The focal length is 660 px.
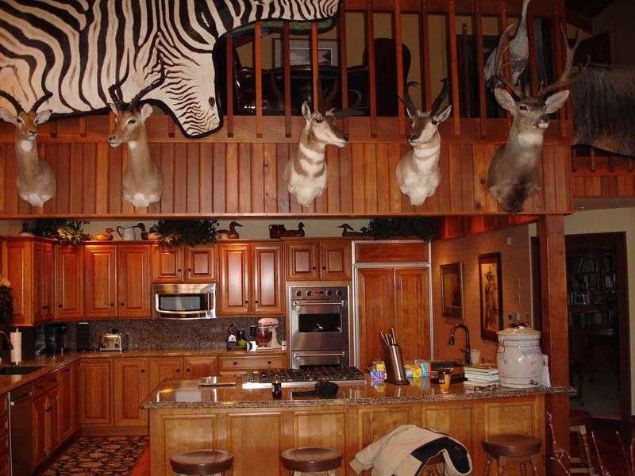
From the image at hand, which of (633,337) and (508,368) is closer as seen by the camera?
(508,368)

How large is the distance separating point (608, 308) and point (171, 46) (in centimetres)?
635

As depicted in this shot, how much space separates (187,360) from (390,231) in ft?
9.17

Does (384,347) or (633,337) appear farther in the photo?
(633,337)

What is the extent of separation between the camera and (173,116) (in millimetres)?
4258

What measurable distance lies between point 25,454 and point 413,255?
4.75 m

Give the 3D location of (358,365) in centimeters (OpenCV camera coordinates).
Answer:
(48, 151, 776)

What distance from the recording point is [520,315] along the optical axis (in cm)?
626

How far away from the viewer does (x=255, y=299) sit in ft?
25.5

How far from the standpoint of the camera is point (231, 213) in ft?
14.4

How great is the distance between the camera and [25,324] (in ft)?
21.4

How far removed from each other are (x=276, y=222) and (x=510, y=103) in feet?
15.1

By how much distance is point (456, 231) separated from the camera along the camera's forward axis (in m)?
7.37

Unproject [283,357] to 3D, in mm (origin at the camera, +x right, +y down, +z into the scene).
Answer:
(-391, 1384, 7590)

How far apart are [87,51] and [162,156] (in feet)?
2.70

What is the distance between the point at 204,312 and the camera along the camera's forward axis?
7.67m

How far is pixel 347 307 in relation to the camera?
7.78 metres

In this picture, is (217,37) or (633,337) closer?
(217,37)

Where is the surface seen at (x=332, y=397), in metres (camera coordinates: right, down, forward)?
(0.11, 1.09, 4.46)

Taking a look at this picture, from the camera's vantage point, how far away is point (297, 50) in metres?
8.39

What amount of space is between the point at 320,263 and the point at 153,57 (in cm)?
394
